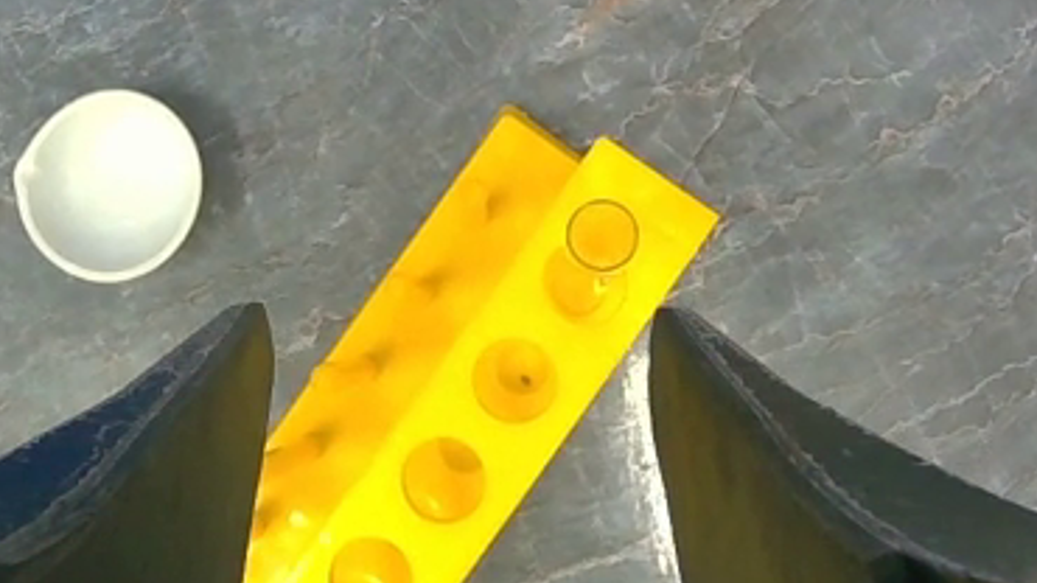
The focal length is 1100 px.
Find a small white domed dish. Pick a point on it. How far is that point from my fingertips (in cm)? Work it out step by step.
Where the fingertips would meet: pixel (456, 329), depth ≈ 14.9 cm
Small white domed dish: pixel (113, 172), depth ≈ 38.2 cm
Forward = object depth − fingertip depth = 38.2 − 14.9 = 23.3 cm
Right of the fingertips ≈ -12.3 cm
Down from the fingertips ≈ -2.2 cm
Straight-line distance = √(forward² + right² + down²) = √(23.3² + (-12.3)² + (-2.2)²) = 26.4 cm
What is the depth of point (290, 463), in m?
0.363
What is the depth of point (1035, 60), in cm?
37.7
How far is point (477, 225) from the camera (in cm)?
36.8
